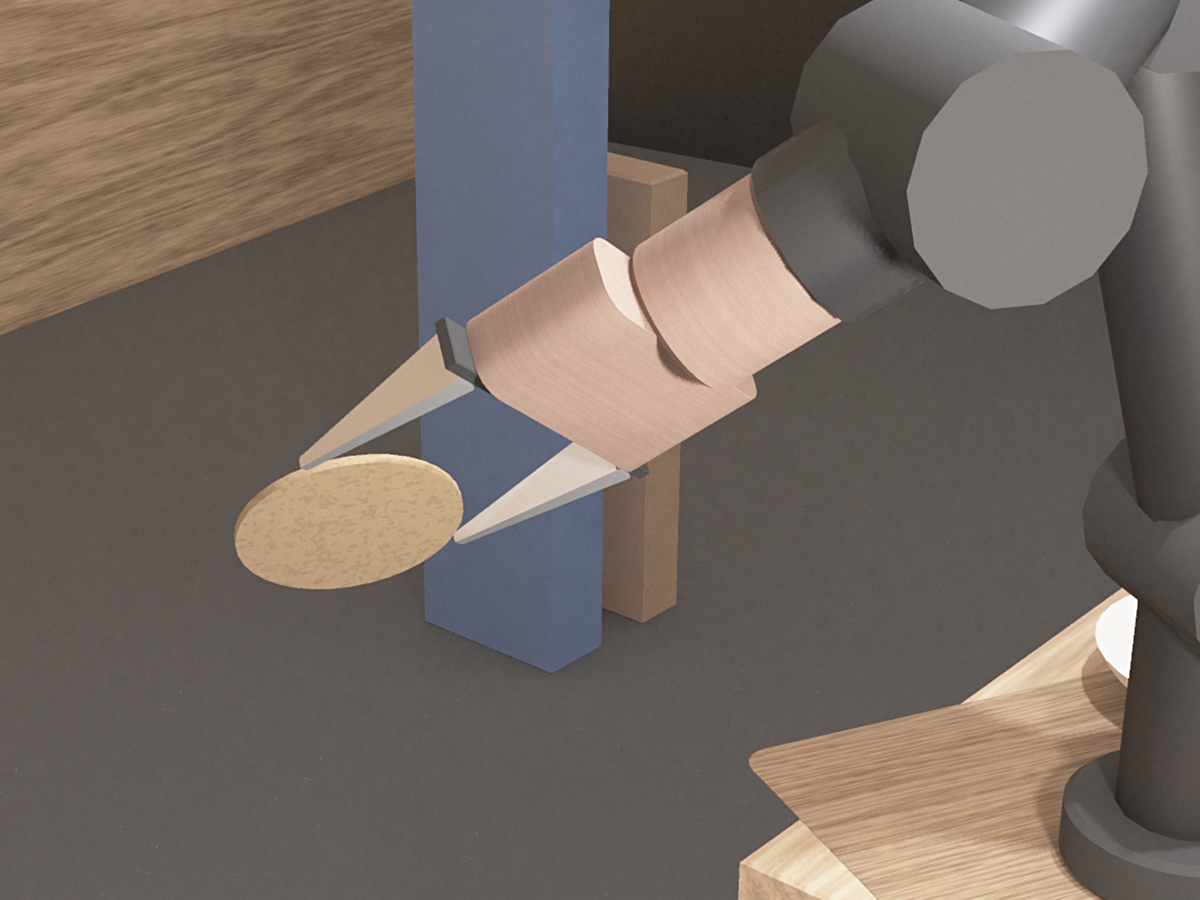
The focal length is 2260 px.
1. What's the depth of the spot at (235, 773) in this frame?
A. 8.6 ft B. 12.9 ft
A
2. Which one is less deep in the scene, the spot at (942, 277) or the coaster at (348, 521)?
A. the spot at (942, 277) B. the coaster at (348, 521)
A
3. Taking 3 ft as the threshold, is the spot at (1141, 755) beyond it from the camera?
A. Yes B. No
A
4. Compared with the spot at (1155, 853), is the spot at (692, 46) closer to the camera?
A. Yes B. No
B
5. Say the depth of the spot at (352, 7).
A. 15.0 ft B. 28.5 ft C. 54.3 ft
A
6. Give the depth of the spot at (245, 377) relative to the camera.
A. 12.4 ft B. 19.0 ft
A
